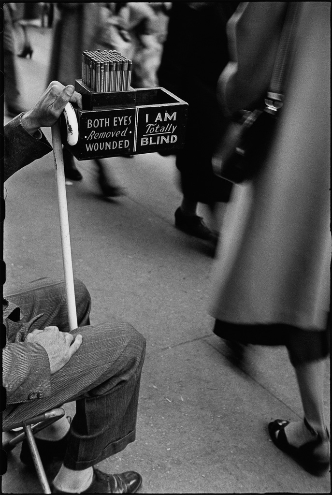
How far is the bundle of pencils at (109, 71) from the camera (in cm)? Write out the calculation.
Edge pixels: (81, 71), (131, 71)
True size ≈ 13.3 cm
Size in the image = 131 − 81 = 50 px
Focal length ≈ 600 px
Distance from the camera = focal length × true size / size in the image = 600 × 13.3 / 50 = 159.6 cm
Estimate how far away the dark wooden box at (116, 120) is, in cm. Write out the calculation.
Edge pixels: (60, 118), (185, 130)
True size ≈ 34.3 cm
Size in the image = √((185 − 60)² + (130 − 118)²) = 126 px
Distance from the camera = focal length × true size / size in the image = 600 × 34.3 / 126 = 163.3 cm
